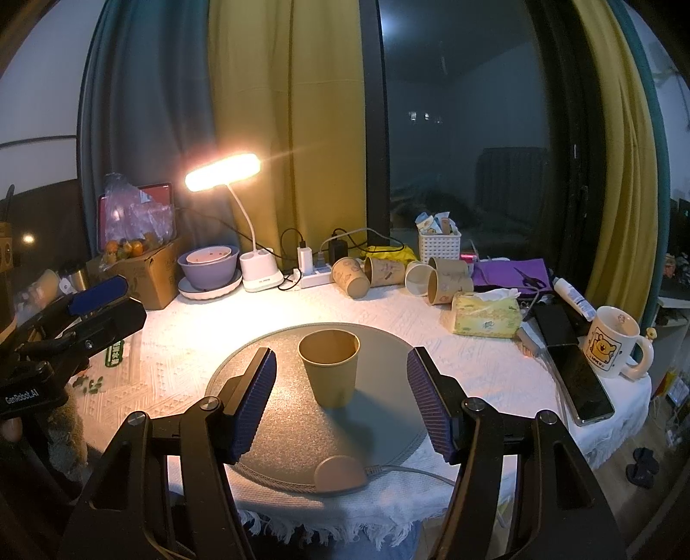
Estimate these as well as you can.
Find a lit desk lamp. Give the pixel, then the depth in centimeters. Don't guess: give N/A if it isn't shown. (224, 172), 45.4 cm
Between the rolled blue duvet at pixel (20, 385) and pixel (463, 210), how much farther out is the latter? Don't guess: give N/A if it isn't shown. N/A
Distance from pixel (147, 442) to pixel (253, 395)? 4.2 cm
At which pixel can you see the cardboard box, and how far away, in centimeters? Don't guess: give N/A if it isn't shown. (142, 272), 47.5 cm
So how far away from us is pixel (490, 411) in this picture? 6.6 cm
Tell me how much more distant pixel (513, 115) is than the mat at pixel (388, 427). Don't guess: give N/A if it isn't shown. 41.1 cm
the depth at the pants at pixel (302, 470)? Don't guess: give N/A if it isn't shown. N/A
